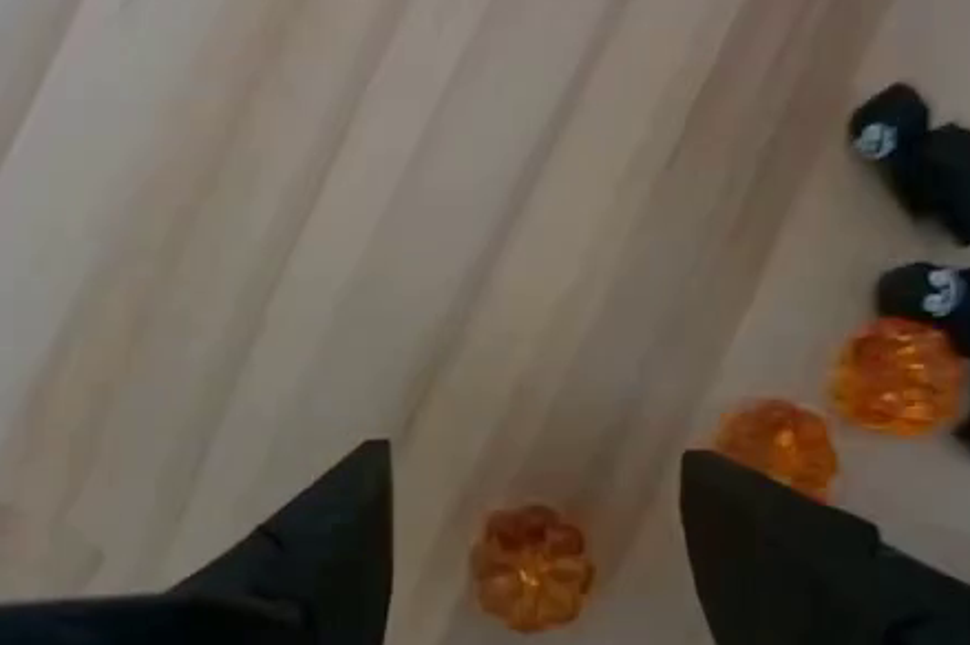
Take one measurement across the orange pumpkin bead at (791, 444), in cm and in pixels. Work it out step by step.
True span ≈ 2.2 cm
Opposite edges: (730, 415), (836, 466)
Span in the image = √((836 − 730)² + (466 − 415)²) = 118 px
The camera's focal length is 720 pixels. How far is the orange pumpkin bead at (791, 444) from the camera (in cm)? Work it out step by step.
Depth = focal length × true span ÷ span in the image = 720 × 2.2 ÷ 118 = 13.4 cm
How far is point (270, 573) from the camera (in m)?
0.064
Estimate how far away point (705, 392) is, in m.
0.141
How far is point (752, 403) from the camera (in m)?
0.141
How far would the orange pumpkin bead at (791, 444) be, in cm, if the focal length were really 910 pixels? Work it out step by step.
Depth = focal length × true span ÷ span in the image = 910 × 2.2 ÷ 118 = 17.0 cm
